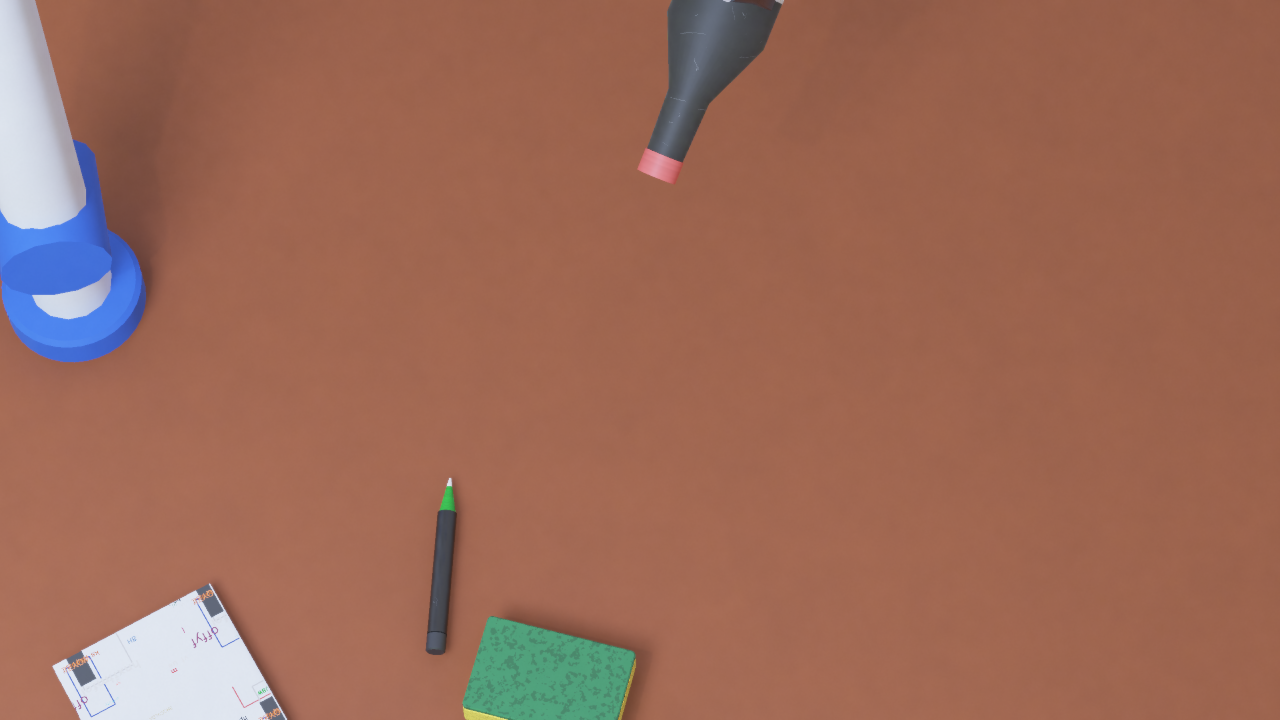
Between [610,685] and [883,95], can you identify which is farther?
[883,95]

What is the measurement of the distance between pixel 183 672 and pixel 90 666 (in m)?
0.070

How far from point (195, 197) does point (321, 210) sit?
103mm

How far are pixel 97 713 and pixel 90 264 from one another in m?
0.336

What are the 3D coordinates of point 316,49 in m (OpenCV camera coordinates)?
(-0.267, -0.256, 2.695)

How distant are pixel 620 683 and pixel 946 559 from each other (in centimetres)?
27.6

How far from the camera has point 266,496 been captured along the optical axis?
2.526 metres

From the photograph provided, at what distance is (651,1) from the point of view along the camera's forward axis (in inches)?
106.93

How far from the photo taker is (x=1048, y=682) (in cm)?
246.5

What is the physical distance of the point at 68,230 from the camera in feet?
7.924

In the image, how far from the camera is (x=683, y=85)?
2370 mm

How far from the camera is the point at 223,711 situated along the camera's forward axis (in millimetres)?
2437

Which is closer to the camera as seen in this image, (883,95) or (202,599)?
(202,599)

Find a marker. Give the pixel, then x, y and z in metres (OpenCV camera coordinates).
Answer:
(442, 574), at (-0.150, 0.163, 2.483)

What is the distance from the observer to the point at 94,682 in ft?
8.025

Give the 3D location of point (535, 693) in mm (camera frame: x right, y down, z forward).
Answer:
(-78, 248, 2425)

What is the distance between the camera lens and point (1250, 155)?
265.7 centimetres

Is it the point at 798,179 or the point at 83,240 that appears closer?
the point at 83,240
